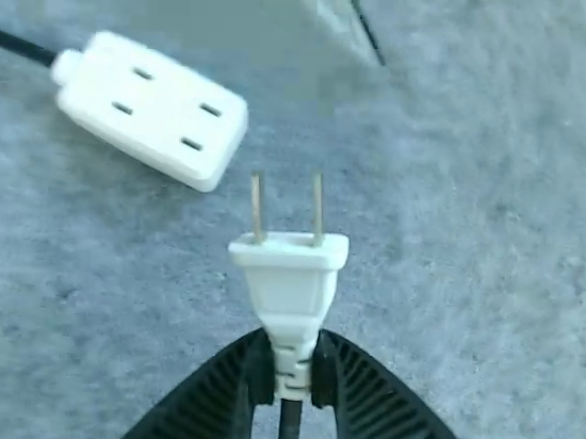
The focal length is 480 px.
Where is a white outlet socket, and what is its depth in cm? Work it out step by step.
Position in the image: (152, 104)
Endpoints: (59, 57), (233, 152)
Apparent size = √((233 − 59)² + (152 − 57)²) = 198 px
Real size ≈ 5.7 cm
Distance = focal length × real size ÷ apparent size = 480 × 5.7 ÷ 198 = 13.8 cm
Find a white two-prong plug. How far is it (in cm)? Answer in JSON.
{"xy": [288, 270], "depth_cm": 11.0}
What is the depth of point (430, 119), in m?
0.173
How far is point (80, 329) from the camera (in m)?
0.149
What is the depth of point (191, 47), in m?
0.163
